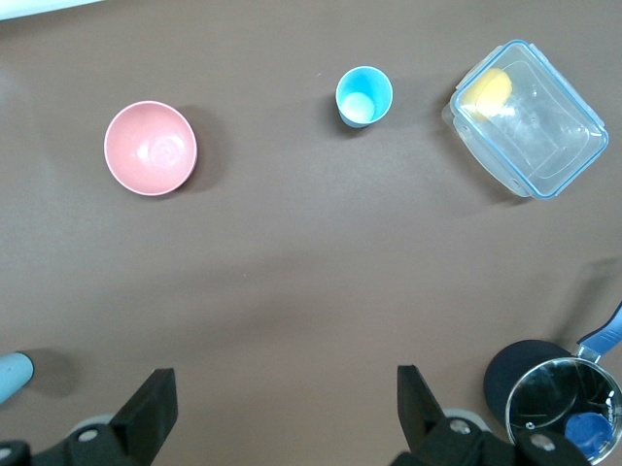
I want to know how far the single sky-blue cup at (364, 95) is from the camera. 57.5cm
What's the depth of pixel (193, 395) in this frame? 62.7cm
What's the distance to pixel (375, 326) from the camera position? 61.3cm
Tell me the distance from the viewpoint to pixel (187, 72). 58.3cm
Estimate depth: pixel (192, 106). 58.7cm
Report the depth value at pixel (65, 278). 61.3cm
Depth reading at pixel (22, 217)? 60.6cm
